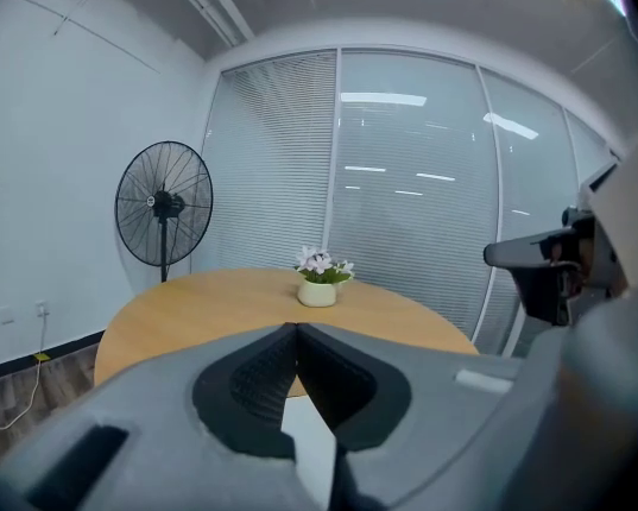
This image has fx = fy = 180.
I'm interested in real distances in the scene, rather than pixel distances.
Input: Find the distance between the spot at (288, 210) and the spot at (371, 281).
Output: 26.2 inches
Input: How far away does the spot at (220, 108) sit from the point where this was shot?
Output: 41.5 inches
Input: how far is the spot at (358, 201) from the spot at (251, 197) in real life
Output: 27.6 inches
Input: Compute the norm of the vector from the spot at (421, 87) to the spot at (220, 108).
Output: 61.6 inches
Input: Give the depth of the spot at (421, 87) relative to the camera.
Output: 33.0 inches
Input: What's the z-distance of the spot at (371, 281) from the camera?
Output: 42.1 inches
